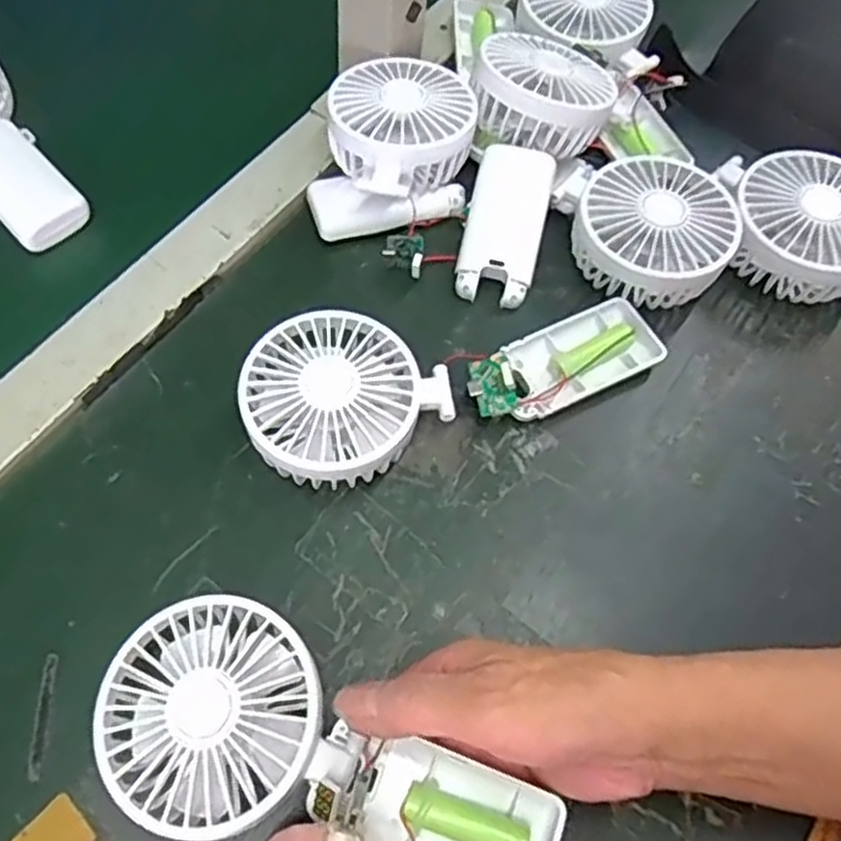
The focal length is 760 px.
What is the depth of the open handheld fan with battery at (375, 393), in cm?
40.2
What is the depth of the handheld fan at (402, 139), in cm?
45.8
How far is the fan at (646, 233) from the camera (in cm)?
43.7
